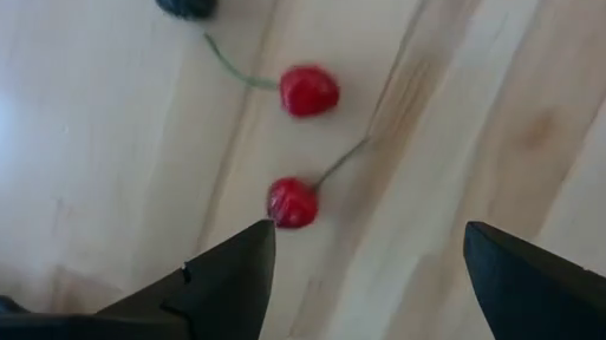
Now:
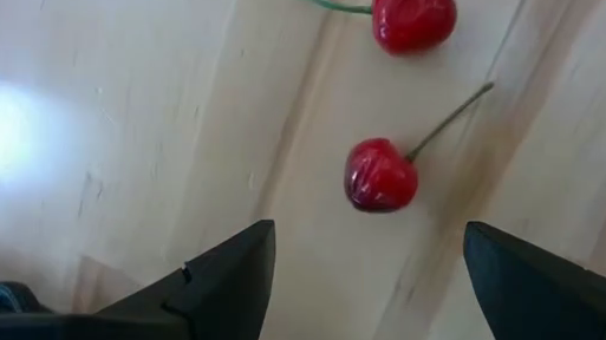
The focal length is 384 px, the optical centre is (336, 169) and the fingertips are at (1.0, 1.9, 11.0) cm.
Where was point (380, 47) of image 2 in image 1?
[287, 113]
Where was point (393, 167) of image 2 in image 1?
[300, 197]
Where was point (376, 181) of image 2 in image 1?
[287, 207]
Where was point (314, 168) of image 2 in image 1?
[245, 195]
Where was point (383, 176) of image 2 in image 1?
[292, 204]
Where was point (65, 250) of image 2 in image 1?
[42, 262]
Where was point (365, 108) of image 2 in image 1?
[280, 152]
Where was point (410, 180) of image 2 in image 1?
[313, 205]
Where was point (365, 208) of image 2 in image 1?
[280, 227]
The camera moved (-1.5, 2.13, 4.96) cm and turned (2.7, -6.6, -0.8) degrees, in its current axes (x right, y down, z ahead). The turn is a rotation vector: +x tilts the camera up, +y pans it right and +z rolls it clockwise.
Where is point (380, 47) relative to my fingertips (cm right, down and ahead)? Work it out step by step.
In image 1: (287, 113)
Lens distortion: small
With the camera's turn undone = (287, 113) rotated by (-2.7, 6.6, 0.8) degrees = (332, 131)
Parallax in y = 131 - 47 = 84 px
Pixels from centre = 131 - 169 = -38 px
Depth = (focal length * move down - pixels from centre * move ahead) / parallax = (384 * 2.13 - (-38) * 4.96) / 84 = (817.92 - (-188.48)) / 84 = 1006.4 / 84 = 12.0 cm
Right of the camera = (x - centre x) * depth / focal length = (380 - 336) * 12.0 / 384 = 1.4 cm
Down from the camera = (y - centre y) * depth / focal length = (47 - 169) * 12.0 / 384 = -3.8 cm
Offset = (right, down, depth) - fingertips = (1.4, -3.8, 12.0) - (1.0, 1.9, 11.0) = (0.4, -5.7, 1.0) cm
Would the fingertips close on that exact spot? no
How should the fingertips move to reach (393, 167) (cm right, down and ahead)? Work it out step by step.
In image 1: (300, 197)
Lens distortion: small
With the camera's turn undone = (300, 197) rotated by (-2.7, 6.6, 0.8) degrees = (344, 215)
Parallax in x = 344 - 393 = -49 px
Pixels from centre = 344 - 336 = 8 px
Depth = (focal length * move right - pixels from centre * move ahead) / parallax = (384 * (-1.5) - 8 * 4.96) / (-49) = (-576 - 39.68) / (-49) = -615.68 / (-49) = 12.6 cm
Right of the camera = (x - centre x) * depth / focal length = (393 - 336) * 12.6 / 384 = 1.9 cm
Down from the camera = (y - centre y) * depth / focal length = (167 - 169) * 12.6 / 384 = -0.1 cm
Offset = (right, down, depth) - fingertips = (1.9, -0.1, 12.6) - (1.0, 1.9, 11.0) = (0.9, -2.0, 1.6) cm
Would the fingertips close on that exact spot? no
